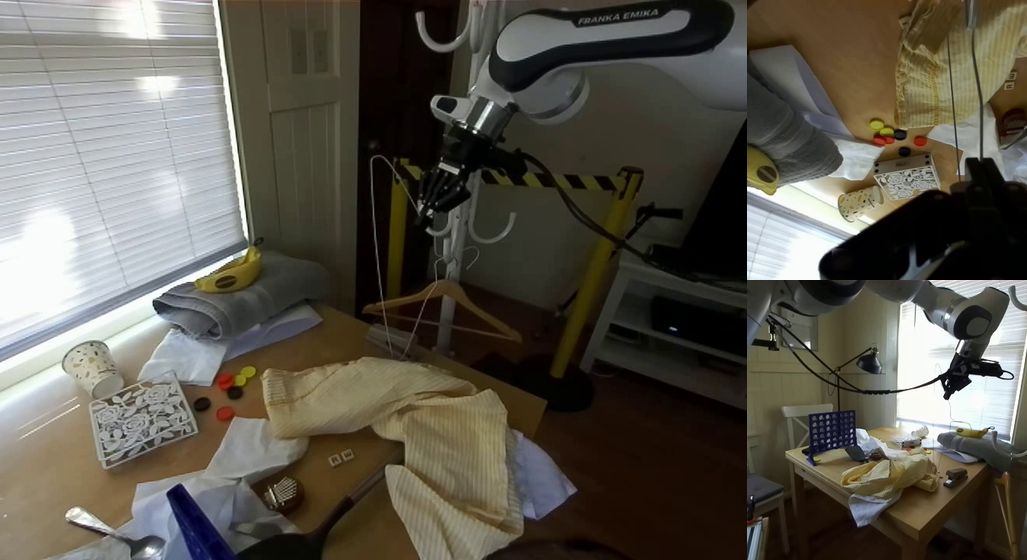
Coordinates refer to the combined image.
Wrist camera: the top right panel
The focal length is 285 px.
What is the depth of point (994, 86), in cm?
49.1
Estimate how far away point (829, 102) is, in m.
0.571
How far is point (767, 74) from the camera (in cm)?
48.4
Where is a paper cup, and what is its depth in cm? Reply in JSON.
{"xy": [860, 202], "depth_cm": 78.6}
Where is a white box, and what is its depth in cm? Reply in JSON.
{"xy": [908, 178], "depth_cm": 74.4}
